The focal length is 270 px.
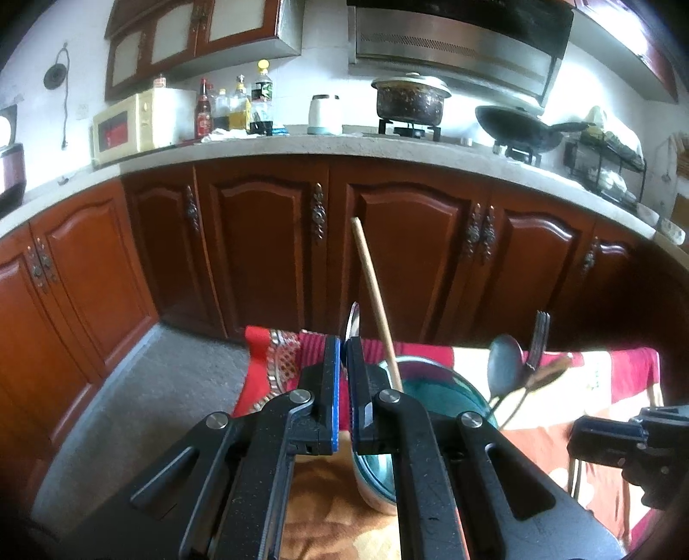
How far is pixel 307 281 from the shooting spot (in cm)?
78.4

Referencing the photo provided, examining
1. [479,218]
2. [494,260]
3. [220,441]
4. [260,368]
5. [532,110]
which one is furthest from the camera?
[532,110]

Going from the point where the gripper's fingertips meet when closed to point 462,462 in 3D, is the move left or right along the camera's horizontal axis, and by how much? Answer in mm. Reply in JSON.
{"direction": "right", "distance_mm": 34}

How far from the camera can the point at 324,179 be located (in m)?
0.615

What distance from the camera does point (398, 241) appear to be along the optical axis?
2.199 feet

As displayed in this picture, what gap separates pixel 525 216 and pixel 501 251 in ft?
0.403

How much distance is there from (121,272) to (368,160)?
0.969 meters

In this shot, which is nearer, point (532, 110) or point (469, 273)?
point (469, 273)

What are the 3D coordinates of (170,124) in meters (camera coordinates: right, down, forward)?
(-0.743, -0.692, 0.831)

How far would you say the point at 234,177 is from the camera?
0.644 metres

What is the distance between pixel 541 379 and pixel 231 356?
3.521ft

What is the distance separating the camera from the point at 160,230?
0.768m

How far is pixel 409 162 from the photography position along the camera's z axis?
0.557 metres

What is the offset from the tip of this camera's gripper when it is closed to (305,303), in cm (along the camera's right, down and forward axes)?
(-11.0, 3.2, 69.8)

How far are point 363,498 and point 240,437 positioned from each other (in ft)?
0.761

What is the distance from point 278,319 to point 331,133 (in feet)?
2.056

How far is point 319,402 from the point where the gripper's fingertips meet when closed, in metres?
0.052

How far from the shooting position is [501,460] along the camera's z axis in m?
0.049

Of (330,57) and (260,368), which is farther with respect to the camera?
(330,57)

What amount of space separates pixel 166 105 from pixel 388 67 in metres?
0.960

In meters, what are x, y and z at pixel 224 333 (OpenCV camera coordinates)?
(-0.464, 0.203, 0.975)

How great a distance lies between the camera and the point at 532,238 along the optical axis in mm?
584

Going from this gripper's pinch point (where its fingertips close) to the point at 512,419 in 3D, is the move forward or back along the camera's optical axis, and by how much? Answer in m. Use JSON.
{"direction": "forward", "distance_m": 0.137}

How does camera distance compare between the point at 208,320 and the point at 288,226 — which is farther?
the point at 208,320

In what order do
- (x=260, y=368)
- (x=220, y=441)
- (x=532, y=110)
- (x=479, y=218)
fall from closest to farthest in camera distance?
(x=220, y=441)
(x=260, y=368)
(x=479, y=218)
(x=532, y=110)

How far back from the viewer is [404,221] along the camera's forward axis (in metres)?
0.639

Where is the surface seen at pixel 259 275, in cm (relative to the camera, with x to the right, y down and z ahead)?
(-25.3, -2.3, 80.3)
